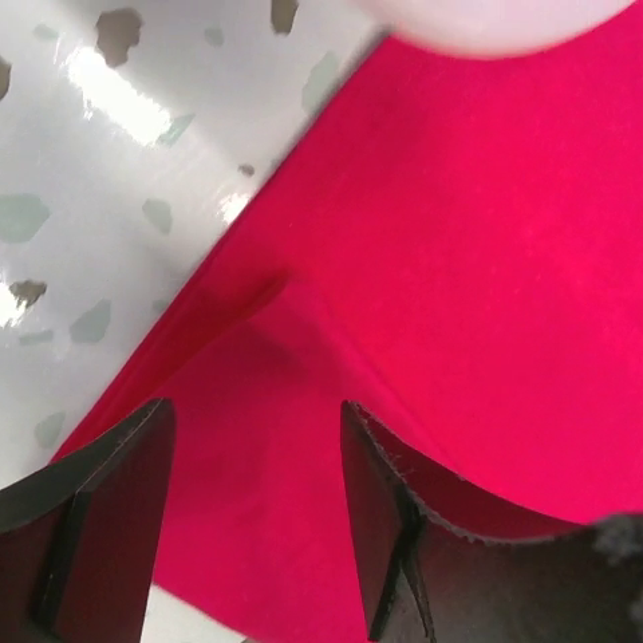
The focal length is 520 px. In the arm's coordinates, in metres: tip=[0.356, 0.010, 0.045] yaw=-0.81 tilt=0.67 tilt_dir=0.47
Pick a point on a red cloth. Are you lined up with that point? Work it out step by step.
Red cloth: pixel (492, 221)
Where the gripper would land if lowered vertically: (237, 377)
Offset right in the image ≈ 0.094 m
Offset up in the image ≈ 0.053 m
Image right, in the arm's axes = (cos(yaw), sin(yaw)) = (cos(-0.81), sin(-0.81)) = (0.689, -0.724)
Image up, in the arm's axes = (-sin(yaw), cos(yaw)) = (0.724, 0.689)
Move = offset right * image right + offset up * image up = 0.094 * (0.689, -0.724) + 0.053 * (0.724, 0.689) = (0.103, -0.032) m
Target = tip + move = (0.356, 0.010) + (0.103, -0.032) = (0.459, -0.022) m
Length of the move = sqrt(0.103^2 + (-0.032)^2) = 0.108 m
Lined up (within 0.02 m)? 0.108 >= 0.02, so no
